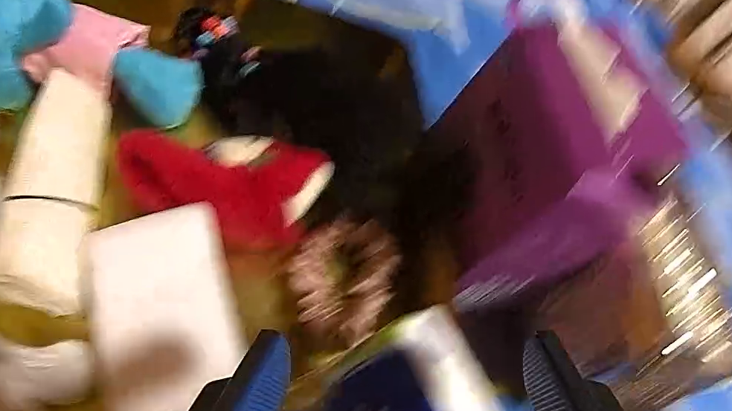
larger camera distance the purple tissue box or the brown scrunchie	the brown scrunchie
spatial distance the brown scrunchie at (343, 267) to the purple tissue box at (562, 130)	12 cm
the brown scrunchie aperture needed	5 cm
